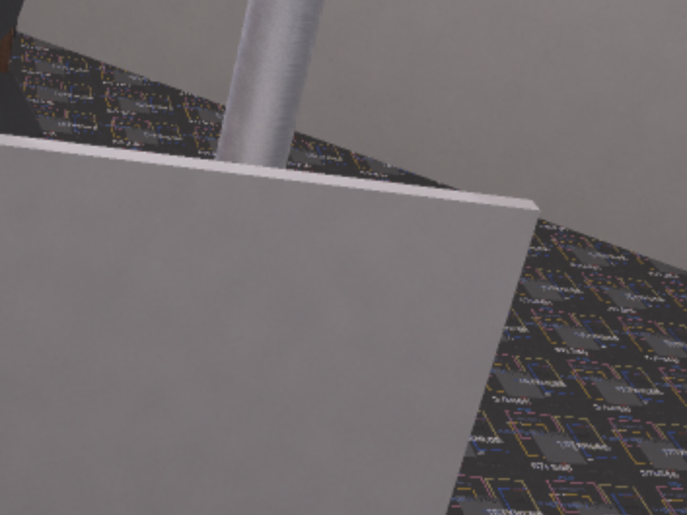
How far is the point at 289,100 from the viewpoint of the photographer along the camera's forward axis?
124.8cm

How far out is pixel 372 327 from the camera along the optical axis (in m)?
1.076

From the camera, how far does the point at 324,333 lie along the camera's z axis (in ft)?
3.506

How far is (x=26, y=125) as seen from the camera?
286.3 cm
